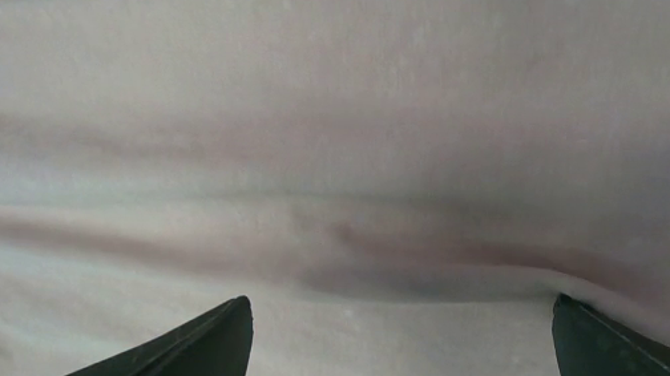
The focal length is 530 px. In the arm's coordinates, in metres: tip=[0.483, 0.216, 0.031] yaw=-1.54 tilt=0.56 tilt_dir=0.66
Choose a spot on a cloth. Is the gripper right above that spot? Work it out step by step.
Cloth: pixel (400, 129)
Spot straight below the gripper: (419, 282)
Error right in the image ≈ -0.006 m
Error up in the image ≈ 0.048 m
Image right, in the arm's axes = (cos(yaw), sin(yaw)) = (cos(-1.54), sin(-1.54)) = (0.031, -1.000)
Image up, in the arm's axes = (-sin(yaw), cos(yaw)) = (1.000, 0.031)
Move = error right · image right + error up · image up = -0.006 · (0.031, -1.000) + 0.048 · (1.000, 0.031) = (0.048, 0.007) m
New position = tip + move = (0.483, 0.216) + (0.048, 0.007) = (0.531, 0.223) m
Length of the move = √(0.048² + 0.007²) = 0.049 m
Lined up (within 0.02 m)? 0.049 ≥ 0.02, so no
